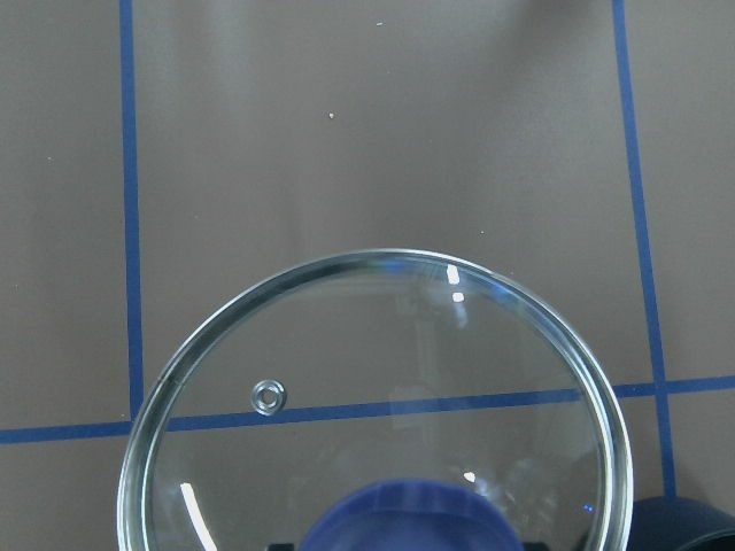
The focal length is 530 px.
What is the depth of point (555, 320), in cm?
22.1
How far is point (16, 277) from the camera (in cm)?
39.3
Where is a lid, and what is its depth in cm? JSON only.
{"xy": [394, 367], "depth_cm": 40.0}
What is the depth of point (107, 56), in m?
0.408
